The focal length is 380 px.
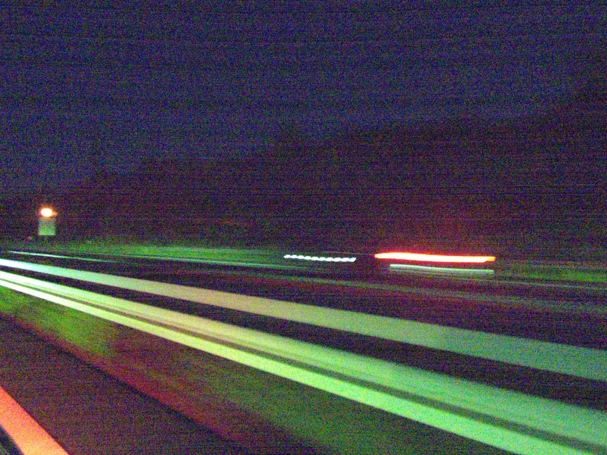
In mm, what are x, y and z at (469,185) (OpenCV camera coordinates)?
(10337, -2582, 24398)

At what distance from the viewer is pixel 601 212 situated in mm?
20256

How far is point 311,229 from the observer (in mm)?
33085

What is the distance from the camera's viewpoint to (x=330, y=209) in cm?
3162

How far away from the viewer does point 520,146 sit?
25274mm

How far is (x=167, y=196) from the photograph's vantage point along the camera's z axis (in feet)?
157

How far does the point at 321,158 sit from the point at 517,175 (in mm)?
16811

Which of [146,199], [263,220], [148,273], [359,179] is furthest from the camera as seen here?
[146,199]

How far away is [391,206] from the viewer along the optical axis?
28.7m

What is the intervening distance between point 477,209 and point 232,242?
23.0 meters

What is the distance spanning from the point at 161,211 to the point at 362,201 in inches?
1228

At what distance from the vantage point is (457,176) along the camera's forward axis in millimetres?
25824

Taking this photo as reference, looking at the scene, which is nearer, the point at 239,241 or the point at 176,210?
the point at 239,241

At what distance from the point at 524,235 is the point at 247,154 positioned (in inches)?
1102

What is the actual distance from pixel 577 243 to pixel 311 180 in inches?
804

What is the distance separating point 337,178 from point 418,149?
265 inches

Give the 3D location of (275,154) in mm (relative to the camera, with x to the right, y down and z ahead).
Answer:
(-2839, -7098, 37764)

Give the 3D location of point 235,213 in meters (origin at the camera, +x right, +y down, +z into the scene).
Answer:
(-7.10, -1.37, 38.56)

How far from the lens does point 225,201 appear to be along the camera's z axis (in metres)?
40.8

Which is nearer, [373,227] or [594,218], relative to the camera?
[594,218]

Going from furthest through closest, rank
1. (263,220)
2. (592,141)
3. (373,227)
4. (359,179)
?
(263,220) > (359,179) > (373,227) > (592,141)

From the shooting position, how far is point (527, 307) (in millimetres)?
4387
